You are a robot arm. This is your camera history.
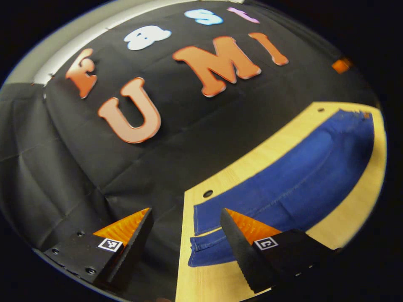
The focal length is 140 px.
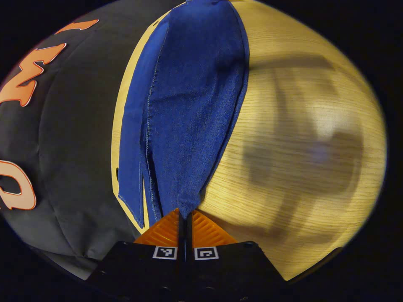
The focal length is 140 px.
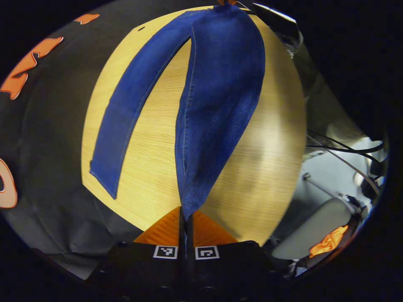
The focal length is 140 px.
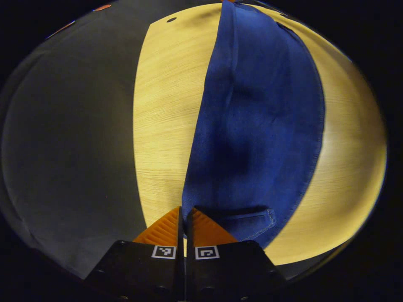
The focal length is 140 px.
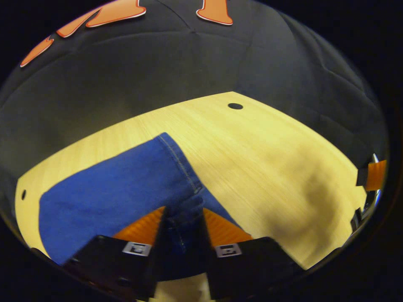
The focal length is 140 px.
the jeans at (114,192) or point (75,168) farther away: Point (75,168).
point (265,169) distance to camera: 9.5 inches.
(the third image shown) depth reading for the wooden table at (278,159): 5.9 inches.
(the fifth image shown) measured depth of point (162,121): 14.5 inches.
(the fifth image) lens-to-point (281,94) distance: 18.4 inches.
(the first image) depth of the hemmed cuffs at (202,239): 14.5 inches.
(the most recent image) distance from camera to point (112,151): 11.2 inches.
